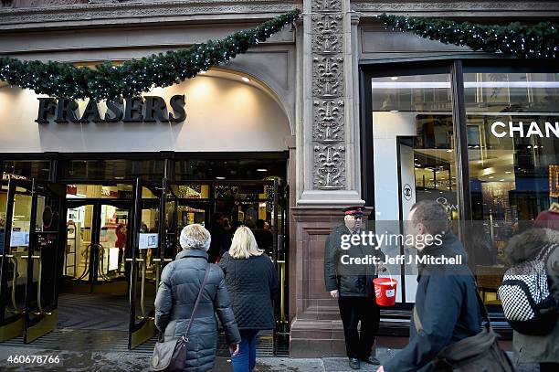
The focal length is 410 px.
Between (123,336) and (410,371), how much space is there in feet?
18.4

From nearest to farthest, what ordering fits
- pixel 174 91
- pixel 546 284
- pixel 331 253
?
pixel 546 284 → pixel 331 253 → pixel 174 91

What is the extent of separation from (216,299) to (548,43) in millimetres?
5884

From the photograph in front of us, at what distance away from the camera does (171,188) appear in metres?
7.11

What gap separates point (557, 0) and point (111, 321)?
9.32m

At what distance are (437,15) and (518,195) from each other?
10.6ft

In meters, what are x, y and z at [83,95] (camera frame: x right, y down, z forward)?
(-2.96, -1.37, 6.23)

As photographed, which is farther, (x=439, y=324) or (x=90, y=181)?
(x=90, y=181)

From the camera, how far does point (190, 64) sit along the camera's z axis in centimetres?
623

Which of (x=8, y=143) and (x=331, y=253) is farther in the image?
(x=8, y=143)

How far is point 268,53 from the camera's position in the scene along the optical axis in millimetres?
6922

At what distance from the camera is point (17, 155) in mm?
7914

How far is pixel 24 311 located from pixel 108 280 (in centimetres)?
377

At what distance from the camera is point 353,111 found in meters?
6.24

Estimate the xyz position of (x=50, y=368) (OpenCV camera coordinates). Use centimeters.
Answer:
(-287, 229, 517)

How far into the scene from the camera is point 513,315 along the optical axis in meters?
3.18

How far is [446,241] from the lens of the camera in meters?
2.46

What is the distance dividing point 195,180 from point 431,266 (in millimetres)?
5389

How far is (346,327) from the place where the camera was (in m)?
5.30

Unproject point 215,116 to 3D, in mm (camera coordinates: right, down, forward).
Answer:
(-1188, -1280, 7594)

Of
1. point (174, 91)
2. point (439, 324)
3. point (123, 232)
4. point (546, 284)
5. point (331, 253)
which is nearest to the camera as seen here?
point (439, 324)

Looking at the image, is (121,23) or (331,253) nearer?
(331,253)

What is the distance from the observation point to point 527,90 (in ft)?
22.5
